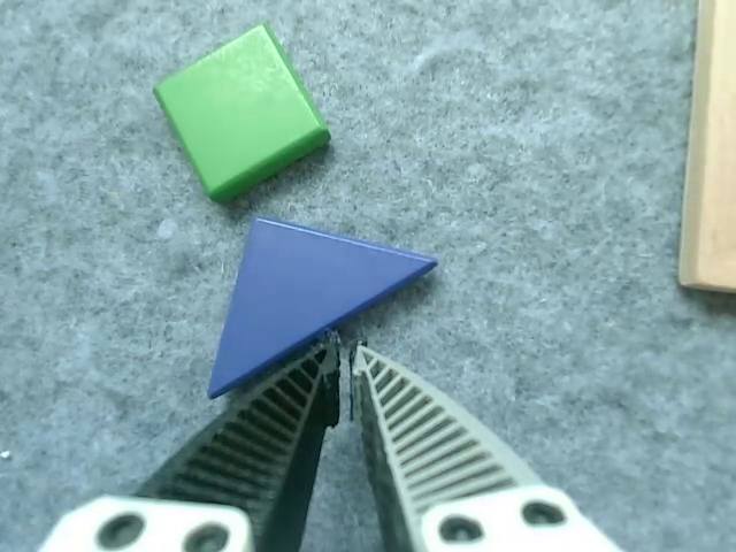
Operator: What would the coordinates of the green square be in the camera's reference frame (x right, y down, z forward), in centimeters?
Robot: (-3.1, -4.1, 13.4)
Operator: pos of the blue triangle relative to cam, x right, y down, z forward, in centimeters
Robot: (-1.5, 0.1, 12.7)
